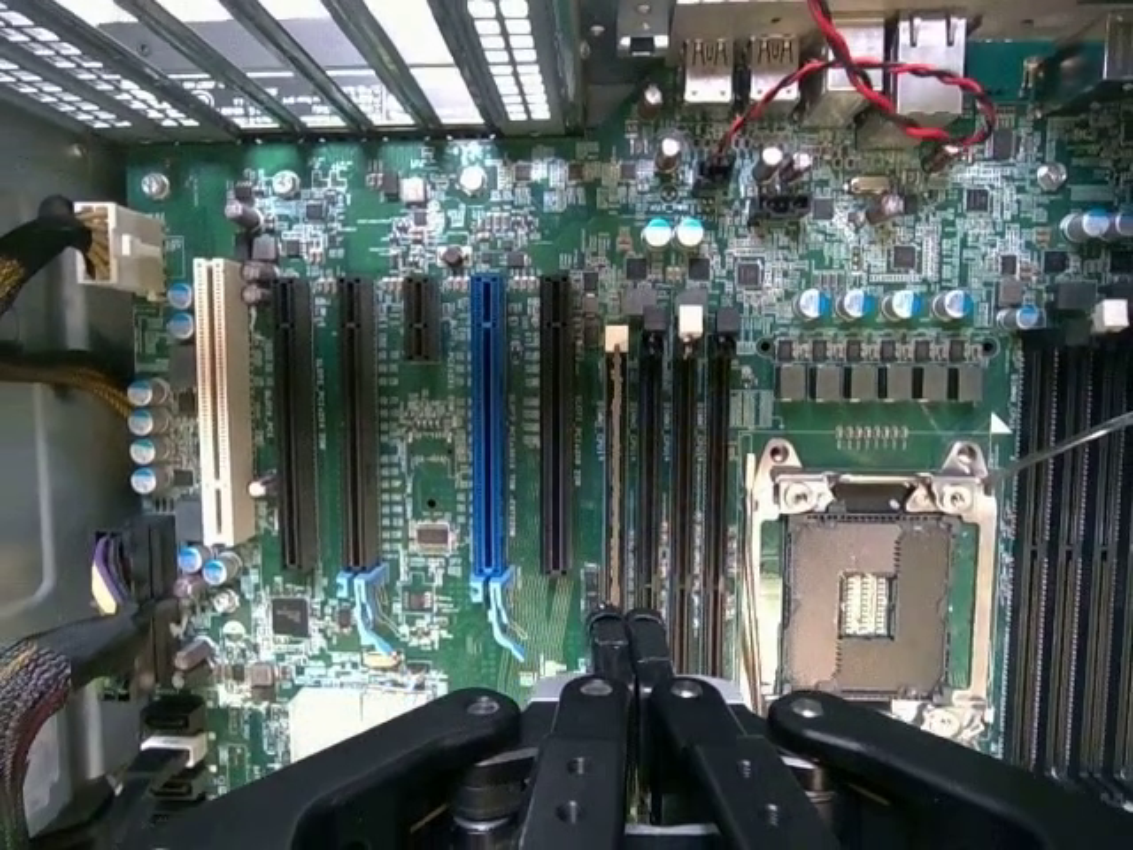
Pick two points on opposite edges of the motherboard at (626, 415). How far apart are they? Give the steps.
True span ≈ 26.9 cm
Edges: (136, 441), (1019, 396)
Apparent span = sqrt((1019 - 136)^2 + (441 - 396)^2) = 884 px
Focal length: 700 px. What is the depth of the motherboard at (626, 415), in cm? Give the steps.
Depth = focal length * true span / apparent span = 700 * 26.9 / 884 = 21.3 cm
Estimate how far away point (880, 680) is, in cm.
21.4
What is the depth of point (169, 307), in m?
0.217
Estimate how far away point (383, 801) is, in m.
0.086
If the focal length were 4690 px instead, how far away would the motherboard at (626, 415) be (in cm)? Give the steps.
Depth = focal length * true span / apparent span = 4690 * 26.9 / 884 = 142.7 cm
